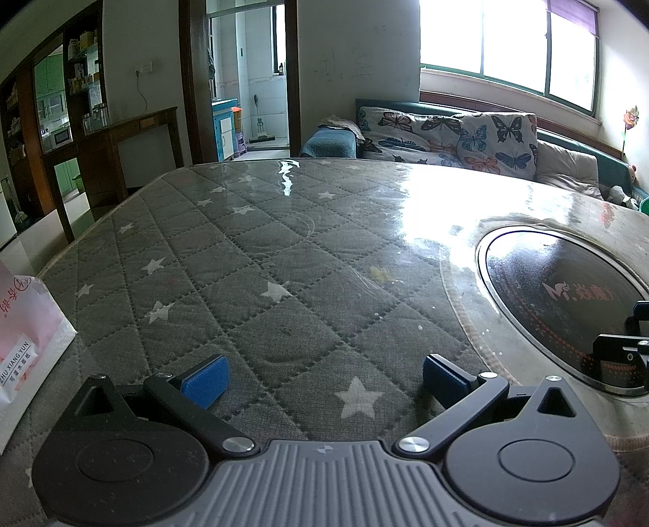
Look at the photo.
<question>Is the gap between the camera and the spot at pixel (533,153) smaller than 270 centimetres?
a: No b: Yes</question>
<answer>b</answer>
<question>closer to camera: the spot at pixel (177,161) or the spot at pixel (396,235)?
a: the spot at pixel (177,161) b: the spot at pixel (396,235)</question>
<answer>b</answer>
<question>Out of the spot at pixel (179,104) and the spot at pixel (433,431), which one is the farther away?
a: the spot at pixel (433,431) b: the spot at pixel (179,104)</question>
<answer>b</answer>
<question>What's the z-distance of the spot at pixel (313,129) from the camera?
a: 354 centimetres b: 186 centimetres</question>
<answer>b</answer>
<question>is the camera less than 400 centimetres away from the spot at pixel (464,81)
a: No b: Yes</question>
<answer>b</answer>
